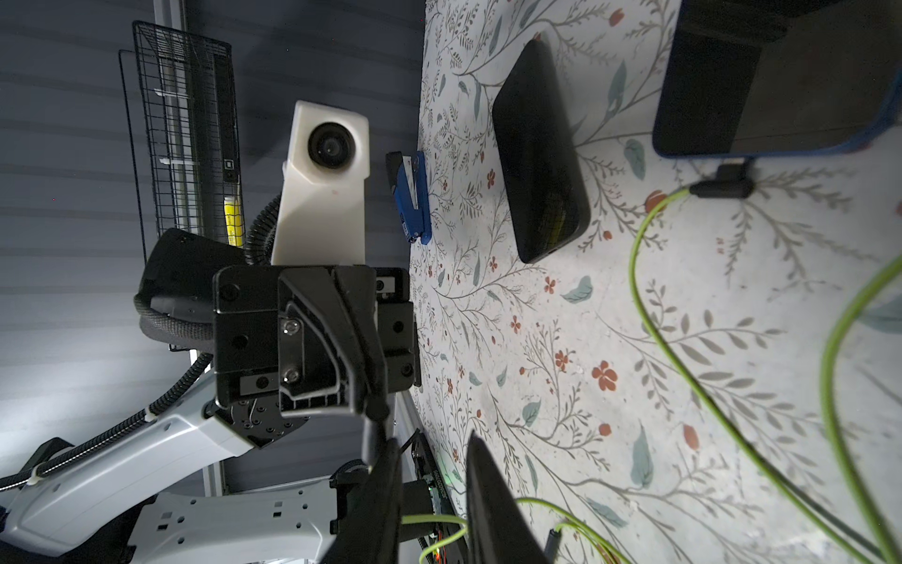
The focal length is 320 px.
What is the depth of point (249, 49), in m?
0.508
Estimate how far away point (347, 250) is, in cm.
17.0
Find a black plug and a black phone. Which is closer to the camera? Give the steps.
Black plug: at (731, 184), depth ≈ 12.2 cm
Black phone: at (540, 167), depth ≈ 22.6 cm
Compare the depths: 12.2 < 22.6
Answer: black plug
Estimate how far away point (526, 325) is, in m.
0.256
